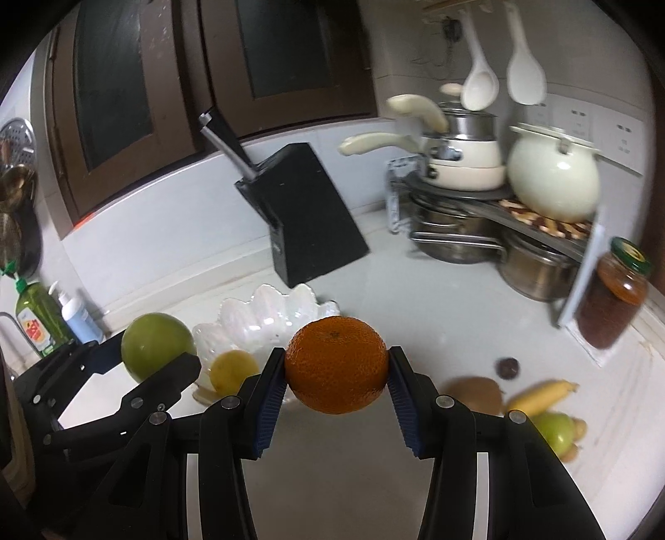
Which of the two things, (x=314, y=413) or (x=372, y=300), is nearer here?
(x=314, y=413)

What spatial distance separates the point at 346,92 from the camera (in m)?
0.452

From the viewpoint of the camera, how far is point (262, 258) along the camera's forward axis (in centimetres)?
50.1

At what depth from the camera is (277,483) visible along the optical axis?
0.626 feet

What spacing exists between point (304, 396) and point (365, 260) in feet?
1.319

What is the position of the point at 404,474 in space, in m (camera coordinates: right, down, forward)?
(0.063, 0.176, 0.184)

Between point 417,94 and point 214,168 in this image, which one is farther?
point 417,94

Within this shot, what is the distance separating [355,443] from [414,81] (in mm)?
650

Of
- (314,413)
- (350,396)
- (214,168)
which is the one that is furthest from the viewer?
(214,168)

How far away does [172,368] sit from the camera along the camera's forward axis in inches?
4.25

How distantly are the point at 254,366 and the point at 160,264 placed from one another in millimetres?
334

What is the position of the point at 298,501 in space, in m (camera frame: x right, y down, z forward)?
(-0.035, 0.202, 0.175)

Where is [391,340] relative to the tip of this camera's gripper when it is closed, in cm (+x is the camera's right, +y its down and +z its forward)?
(7.0, 3.5, 19.2)

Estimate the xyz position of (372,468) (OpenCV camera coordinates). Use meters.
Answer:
(0.034, 0.173, 0.196)

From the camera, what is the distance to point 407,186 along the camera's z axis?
43.8 centimetres

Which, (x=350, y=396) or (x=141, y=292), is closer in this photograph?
(x=350, y=396)

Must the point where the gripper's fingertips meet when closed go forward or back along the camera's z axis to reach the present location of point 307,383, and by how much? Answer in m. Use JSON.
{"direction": "back", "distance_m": 0.030}

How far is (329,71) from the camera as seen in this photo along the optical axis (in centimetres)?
41.5

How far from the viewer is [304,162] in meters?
0.342

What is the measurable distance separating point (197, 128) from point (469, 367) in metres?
0.583

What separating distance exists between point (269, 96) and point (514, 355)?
24.03 inches

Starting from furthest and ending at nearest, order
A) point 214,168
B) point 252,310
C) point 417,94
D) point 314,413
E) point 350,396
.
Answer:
point 417,94, point 214,168, point 252,310, point 314,413, point 350,396

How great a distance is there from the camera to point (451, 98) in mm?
317

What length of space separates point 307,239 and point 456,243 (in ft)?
0.782

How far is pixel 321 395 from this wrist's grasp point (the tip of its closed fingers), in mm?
34

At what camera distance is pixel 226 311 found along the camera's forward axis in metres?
0.331

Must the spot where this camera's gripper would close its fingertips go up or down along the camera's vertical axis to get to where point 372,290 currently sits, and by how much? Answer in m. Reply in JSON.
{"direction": "up", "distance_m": 0.028}
